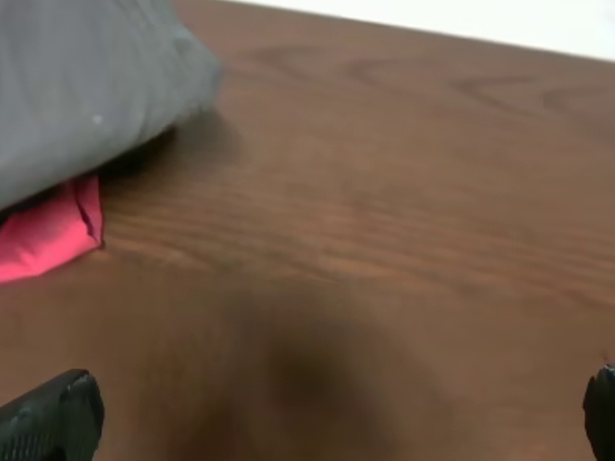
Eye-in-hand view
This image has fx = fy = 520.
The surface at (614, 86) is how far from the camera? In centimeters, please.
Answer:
52.8 centimeters
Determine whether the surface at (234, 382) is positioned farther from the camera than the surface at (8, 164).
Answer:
Yep
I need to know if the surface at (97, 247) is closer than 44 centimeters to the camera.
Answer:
Yep
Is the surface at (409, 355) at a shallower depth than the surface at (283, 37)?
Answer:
Yep
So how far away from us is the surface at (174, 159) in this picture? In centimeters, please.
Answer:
38.8 centimeters
